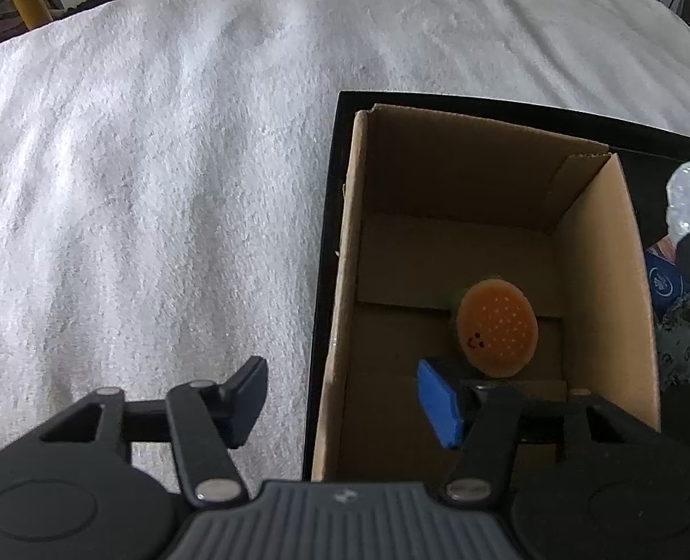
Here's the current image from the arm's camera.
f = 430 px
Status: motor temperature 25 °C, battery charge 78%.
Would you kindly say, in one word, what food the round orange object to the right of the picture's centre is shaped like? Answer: Burger
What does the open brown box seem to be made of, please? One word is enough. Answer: Cardboard
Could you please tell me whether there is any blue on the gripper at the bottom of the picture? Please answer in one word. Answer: Yes
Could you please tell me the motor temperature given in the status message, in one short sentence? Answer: The motor temperature is 25 °C.
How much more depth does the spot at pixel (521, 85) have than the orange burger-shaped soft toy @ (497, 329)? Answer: approximately 13.2 cm
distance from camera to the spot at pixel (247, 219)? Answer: approximately 29.5 cm
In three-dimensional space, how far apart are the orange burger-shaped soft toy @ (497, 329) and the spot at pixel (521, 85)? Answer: approximately 26.2 cm
